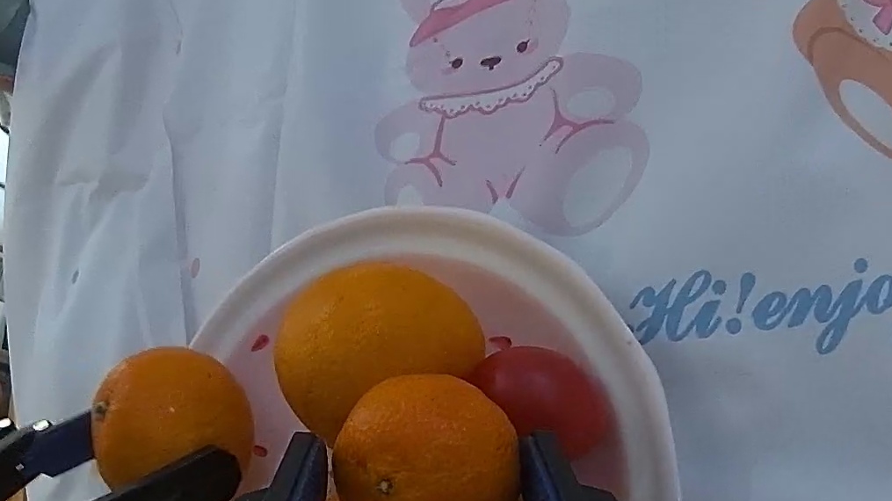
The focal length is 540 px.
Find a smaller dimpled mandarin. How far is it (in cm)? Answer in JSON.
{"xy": [428, 468], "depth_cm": 10.6}
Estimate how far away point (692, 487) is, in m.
0.128
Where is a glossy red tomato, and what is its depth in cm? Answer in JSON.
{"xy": [545, 397], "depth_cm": 13.6}
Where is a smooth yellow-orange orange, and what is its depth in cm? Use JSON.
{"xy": [378, 336], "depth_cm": 14.0}
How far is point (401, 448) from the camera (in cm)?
10.9
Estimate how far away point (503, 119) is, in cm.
19.1
